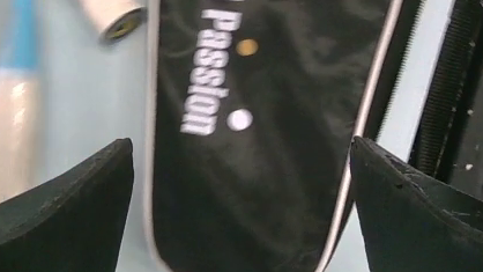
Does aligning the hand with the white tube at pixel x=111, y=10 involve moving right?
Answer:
no
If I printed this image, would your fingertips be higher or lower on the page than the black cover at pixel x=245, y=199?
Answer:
higher
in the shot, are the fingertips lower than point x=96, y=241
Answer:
no
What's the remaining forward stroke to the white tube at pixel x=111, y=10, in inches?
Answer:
4.4 in
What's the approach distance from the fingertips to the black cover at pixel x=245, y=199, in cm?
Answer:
2.6 cm
